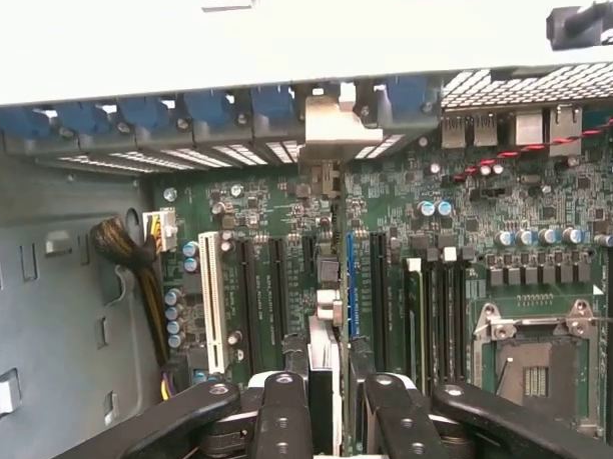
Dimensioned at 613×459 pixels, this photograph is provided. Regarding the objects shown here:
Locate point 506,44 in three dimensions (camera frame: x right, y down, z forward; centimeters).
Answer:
(4.5, -4.2, 8.9)

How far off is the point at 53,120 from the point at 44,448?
0.12 meters

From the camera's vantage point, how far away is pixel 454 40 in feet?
0.29

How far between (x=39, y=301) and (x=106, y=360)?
59mm

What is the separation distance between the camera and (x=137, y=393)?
22.4cm

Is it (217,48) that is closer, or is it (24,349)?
(217,48)

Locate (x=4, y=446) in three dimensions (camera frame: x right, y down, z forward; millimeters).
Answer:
(-102, 73, 130)

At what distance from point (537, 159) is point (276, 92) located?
0.19 m

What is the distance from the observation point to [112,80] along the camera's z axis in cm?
9.1

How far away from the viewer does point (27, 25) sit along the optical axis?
3.57 inches

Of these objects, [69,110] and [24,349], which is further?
[24,349]

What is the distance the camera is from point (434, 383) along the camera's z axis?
24.4 cm

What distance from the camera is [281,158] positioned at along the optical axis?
0.21m

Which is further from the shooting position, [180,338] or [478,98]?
[180,338]

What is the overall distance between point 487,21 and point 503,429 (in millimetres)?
91

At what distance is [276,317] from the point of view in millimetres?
245

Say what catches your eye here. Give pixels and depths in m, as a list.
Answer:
- upright gpu [325, 376]: 0.126 m
- motherboard [464, 241]: 0.241 m

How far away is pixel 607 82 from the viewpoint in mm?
169
